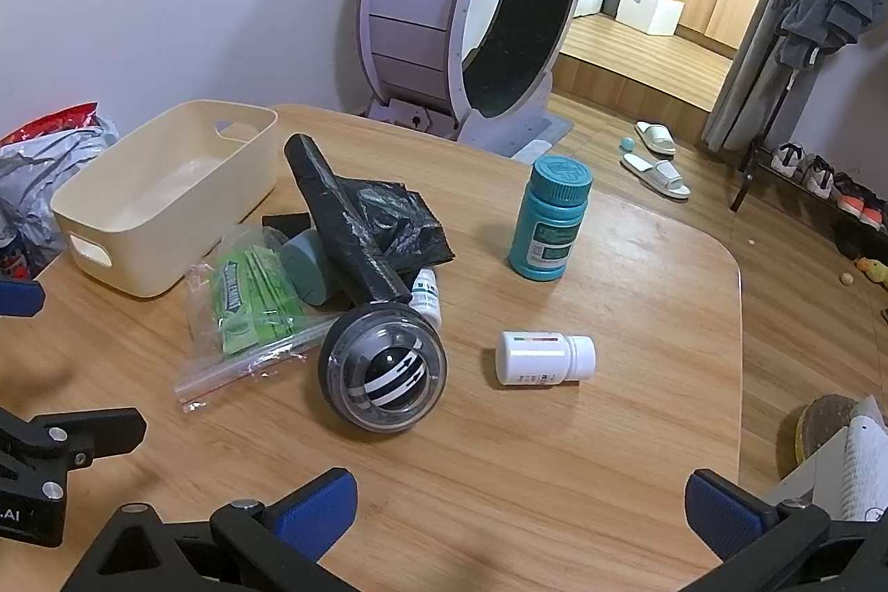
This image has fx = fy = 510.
Suppose a light puff of air blows the teal bottle seen at (551,218) slightly toward the camera's left. Do the teal bottle seen at (551,218) and the gyro ball end up further apart or closer together?
closer together
Scanning the image from right to left, is the white pill bottle seen at (544,358) passed before the black bag roll?
yes
Starting above the white pill bottle seen at (544,358), does the gripper need to move right in the image to reach the black bag roll?
no
In a swap of the gyro ball and the teal bottle seen at (551,218), is the gyro ball's trip across the image toward the left or right?
right
